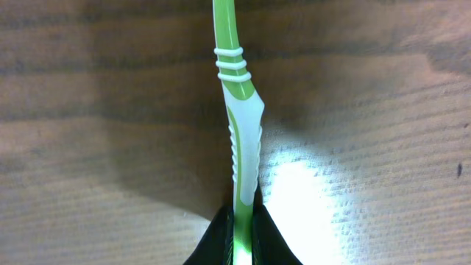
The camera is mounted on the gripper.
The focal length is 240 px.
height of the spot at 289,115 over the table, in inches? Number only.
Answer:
0.0
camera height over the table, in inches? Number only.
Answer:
3.0
